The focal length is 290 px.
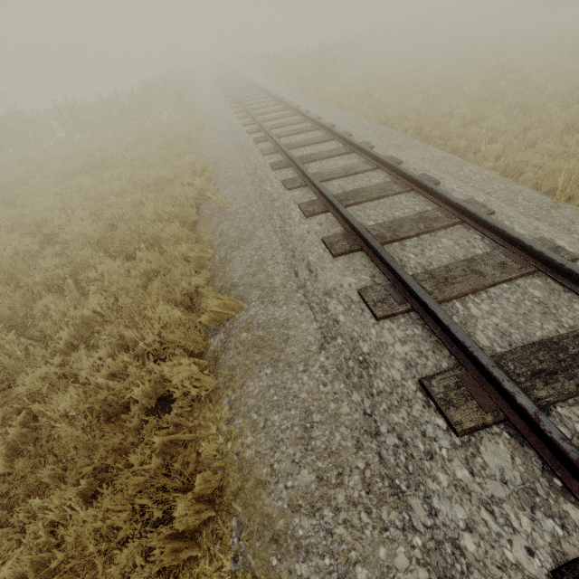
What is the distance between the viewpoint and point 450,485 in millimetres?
1948

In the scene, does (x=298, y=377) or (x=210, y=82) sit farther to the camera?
(x=210, y=82)

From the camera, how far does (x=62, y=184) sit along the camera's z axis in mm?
9344

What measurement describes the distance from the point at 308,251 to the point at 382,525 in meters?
3.09

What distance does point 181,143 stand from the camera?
10.7 meters

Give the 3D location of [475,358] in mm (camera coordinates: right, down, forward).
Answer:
(1514, 564, 2357)

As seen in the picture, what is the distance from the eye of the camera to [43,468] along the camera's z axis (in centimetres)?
293

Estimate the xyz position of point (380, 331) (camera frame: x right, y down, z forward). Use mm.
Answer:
(923, 427, 2938)

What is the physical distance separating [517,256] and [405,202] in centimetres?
193

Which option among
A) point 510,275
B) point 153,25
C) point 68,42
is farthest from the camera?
point 153,25

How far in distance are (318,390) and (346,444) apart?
1.71ft

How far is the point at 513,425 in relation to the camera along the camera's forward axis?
210 centimetres

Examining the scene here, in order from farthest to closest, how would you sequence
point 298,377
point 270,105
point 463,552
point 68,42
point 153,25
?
1. point 153,25
2. point 68,42
3. point 270,105
4. point 298,377
5. point 463,552

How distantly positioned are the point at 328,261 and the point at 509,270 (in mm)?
2061

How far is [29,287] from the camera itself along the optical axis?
5031mm

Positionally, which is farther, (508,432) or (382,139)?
(382,139)

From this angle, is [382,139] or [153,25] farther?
[153,25]

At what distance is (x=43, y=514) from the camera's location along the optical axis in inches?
104

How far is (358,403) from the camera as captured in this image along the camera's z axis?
2.56 m

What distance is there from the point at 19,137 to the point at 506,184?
786 inches

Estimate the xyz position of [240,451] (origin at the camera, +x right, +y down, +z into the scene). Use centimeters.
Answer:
(-43, 143, 255)

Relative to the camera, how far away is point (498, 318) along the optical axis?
2.88 meters

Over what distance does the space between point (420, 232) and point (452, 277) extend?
0.99 metres
